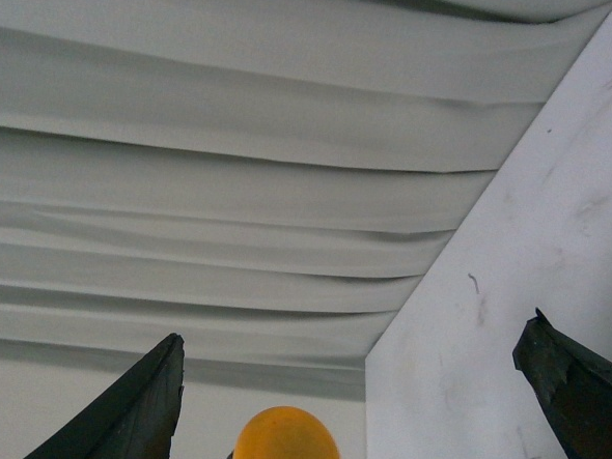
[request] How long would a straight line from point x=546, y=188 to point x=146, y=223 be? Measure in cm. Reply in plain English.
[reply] distance from point x=546, y=188 to point x=146, y=223 is roughly 42.5 centimeters
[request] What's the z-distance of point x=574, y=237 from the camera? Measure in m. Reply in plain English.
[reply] The distance between the lens and point x=574, y=237 is 0.329 meters.
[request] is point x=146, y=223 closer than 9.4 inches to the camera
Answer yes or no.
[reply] no
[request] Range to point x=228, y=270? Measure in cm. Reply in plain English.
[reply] Along the camera's viewing axis, point x=228, y=270 is 58.1 centimeters out.
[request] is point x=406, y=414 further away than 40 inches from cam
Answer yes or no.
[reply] no
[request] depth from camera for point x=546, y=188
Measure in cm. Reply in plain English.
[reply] The estimated depth of point x=546, y=188 from the camera is 36.9 centimeters.
